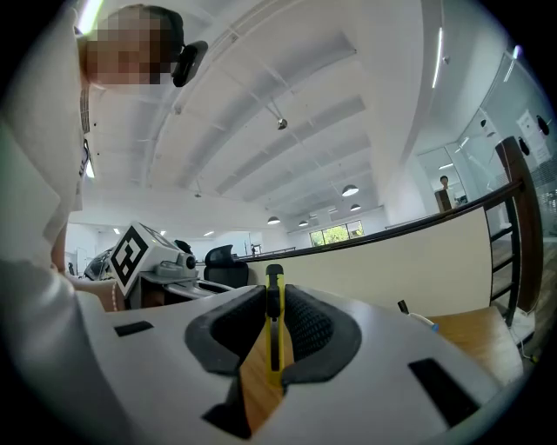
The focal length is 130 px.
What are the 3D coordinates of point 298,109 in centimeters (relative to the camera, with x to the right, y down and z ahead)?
(46.9, -241.6, 235.9)

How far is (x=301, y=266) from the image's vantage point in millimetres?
737

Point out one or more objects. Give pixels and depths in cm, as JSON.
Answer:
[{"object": "yellow utility knife", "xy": [273, 335], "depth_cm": 9.4}]

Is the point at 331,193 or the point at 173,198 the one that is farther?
the point at 331,193

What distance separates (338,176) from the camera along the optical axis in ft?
15.62

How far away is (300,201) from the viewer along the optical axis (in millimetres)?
5969

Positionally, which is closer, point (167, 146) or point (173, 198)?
point (167, 146)

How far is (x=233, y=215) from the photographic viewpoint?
5.53 metres

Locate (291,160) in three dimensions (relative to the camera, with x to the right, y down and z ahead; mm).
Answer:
(450, -1863, 3863)

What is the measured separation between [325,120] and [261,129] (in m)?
1.60

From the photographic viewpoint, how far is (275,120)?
8.297ft

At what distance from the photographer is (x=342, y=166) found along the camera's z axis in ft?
14.04

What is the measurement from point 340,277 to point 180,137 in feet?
11.51

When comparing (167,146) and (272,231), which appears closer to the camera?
(167,146)

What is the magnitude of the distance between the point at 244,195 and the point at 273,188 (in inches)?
48.01

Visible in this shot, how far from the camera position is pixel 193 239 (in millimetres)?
4865

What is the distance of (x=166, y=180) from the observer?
125.96 inches

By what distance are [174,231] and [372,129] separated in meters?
7.20
